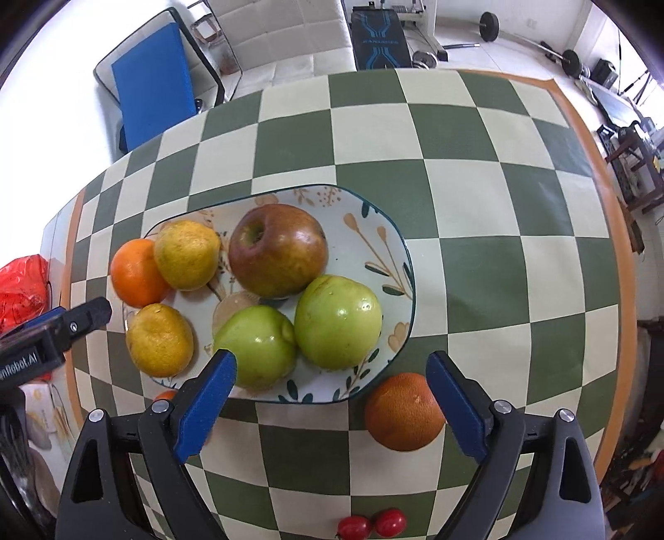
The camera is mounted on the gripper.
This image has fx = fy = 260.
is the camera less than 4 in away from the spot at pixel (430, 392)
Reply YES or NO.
NO

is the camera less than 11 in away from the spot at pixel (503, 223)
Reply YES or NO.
YES

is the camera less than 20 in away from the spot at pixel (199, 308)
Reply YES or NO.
YES

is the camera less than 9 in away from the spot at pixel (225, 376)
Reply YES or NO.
YES

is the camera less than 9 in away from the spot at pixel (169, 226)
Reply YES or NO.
YES

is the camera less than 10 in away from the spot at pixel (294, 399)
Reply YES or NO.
YES

